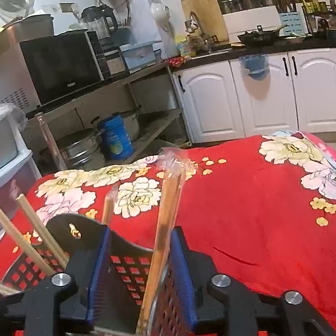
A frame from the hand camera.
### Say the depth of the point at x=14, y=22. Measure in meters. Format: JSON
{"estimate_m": 0.634}

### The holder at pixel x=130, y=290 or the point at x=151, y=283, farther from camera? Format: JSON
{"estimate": "holder at pixel x=130, y=290"}

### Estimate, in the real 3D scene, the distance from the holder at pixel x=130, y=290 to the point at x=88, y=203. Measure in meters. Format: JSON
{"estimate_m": 0.306}

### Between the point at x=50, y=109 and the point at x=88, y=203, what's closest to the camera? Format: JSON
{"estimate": "point at x=88, y=203"}

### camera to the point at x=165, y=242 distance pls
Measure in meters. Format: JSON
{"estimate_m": 0.169}

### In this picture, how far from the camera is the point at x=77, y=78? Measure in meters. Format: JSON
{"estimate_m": 0.903}

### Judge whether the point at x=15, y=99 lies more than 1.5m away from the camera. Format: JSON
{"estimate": false}

